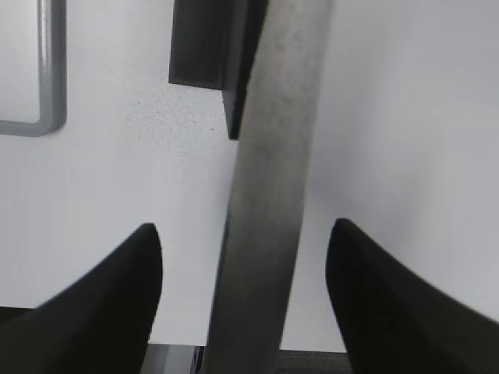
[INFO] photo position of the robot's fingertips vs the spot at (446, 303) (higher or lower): higher
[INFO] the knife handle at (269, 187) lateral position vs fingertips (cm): 0.5 to the right
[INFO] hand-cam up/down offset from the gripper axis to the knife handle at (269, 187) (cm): 3.5 up
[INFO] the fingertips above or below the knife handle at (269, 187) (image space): below
